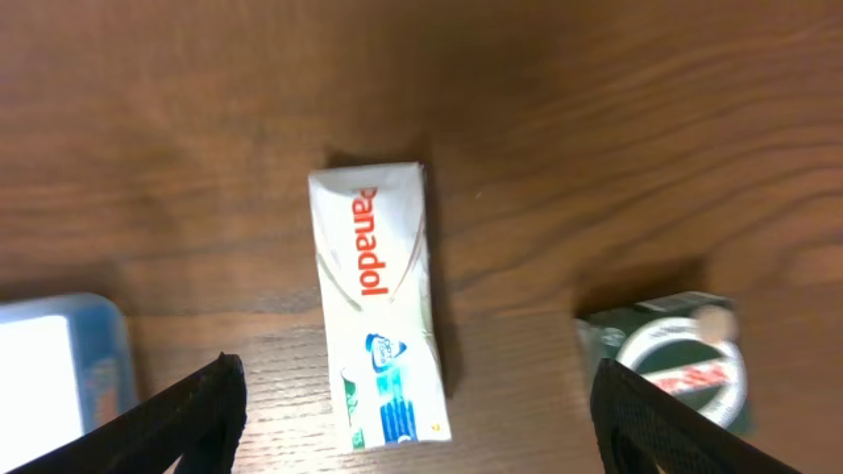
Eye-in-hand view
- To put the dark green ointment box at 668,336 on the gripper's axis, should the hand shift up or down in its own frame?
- For pointing at the dark green ointment box at 668,336, the required vertical shift in the end effector's frame is down.
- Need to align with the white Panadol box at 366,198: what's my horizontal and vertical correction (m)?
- Adjust 0.02 meters to the left and 0.01 meters up.
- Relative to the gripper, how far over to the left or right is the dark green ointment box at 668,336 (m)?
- Close to 0.11 meters to the right.
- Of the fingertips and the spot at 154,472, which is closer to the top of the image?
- The fingertips are closer to the top edge than the spot at 154,472.
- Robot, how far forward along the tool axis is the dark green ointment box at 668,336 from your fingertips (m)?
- Looks like 0.08 meters.
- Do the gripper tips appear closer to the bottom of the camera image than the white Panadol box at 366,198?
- Yes.
